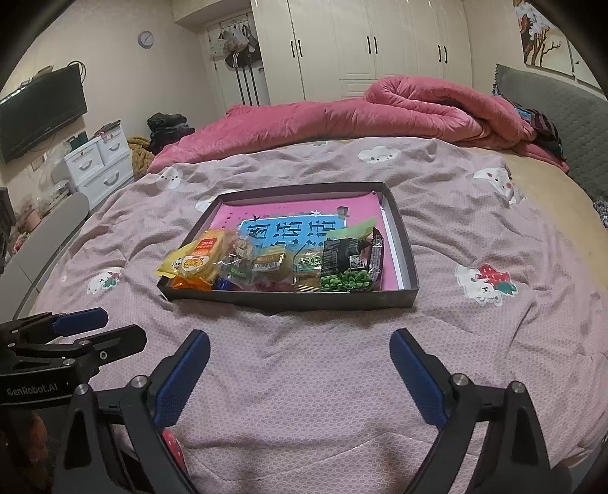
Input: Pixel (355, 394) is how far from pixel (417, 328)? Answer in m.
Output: 0.086m
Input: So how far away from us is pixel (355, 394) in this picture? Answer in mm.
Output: Maybe 166mm.
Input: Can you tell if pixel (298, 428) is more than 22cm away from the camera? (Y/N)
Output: N
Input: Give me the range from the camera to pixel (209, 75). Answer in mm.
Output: Roughly 2293mm.
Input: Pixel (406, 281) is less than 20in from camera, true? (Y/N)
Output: Y
